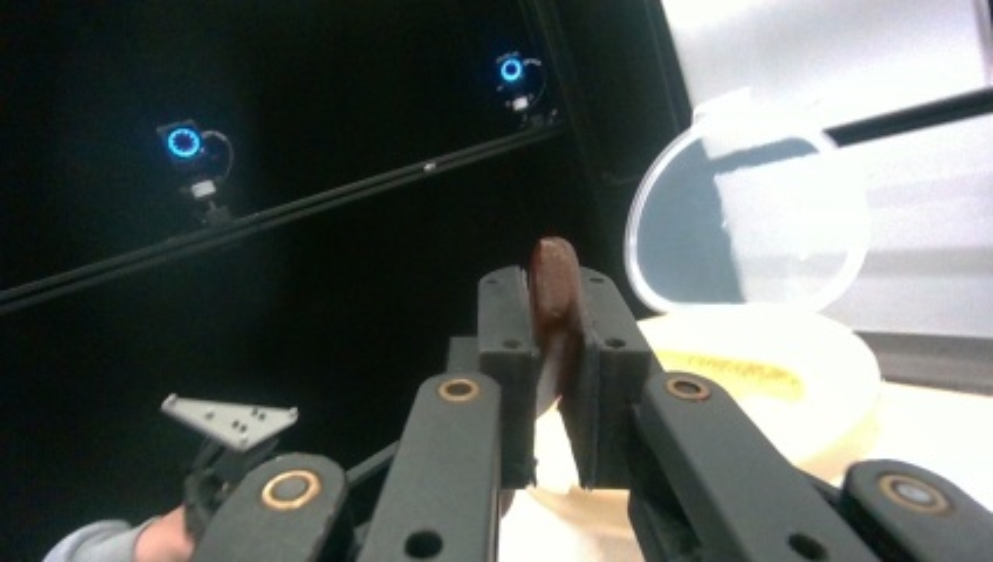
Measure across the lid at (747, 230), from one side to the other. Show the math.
Physical size ≈ 11.6 cm
Edges: (747, 111), (747, 300)
Size in pixels = 300 − 111 = 189 px
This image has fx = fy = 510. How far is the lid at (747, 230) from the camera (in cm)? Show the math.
Depth = focal length × physical size ÷ size in pixels = 510 × 11.6 ÷ 189 = 31.3 cm
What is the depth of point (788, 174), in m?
0.288
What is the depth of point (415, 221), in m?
1.327
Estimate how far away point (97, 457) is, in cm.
98.6
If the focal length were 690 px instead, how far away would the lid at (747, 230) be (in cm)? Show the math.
Depth = focal length × physical size ÷ size in pixels = 690 × 11.6 ÷ 189 = 42.3 cm
